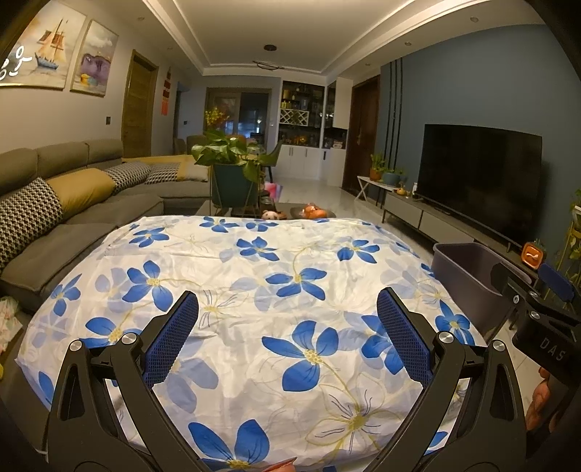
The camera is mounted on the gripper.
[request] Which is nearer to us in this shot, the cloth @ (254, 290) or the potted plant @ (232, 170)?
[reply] the cloth
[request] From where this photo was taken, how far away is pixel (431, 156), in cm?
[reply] 185.5 centimeters
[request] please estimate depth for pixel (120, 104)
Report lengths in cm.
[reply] 172.5 centimeters
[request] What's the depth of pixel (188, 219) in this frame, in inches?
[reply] 21.2 inches
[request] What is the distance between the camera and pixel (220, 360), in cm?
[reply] 19.8 centimeters
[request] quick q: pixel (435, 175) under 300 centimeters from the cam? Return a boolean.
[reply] true
